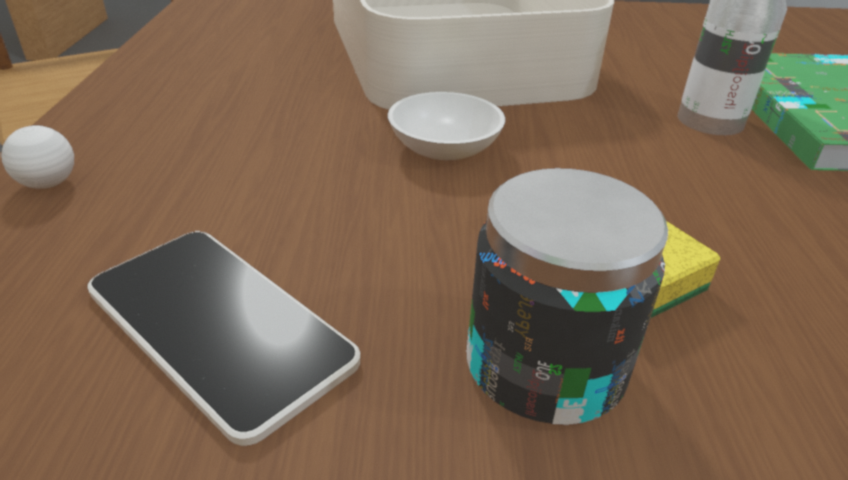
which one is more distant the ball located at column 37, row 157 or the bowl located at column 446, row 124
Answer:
the bowl
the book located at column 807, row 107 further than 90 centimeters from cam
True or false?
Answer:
false
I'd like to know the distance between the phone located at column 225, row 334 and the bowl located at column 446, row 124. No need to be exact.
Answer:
about 28 centimeters
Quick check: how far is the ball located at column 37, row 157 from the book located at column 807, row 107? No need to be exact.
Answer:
about 60 centimeters
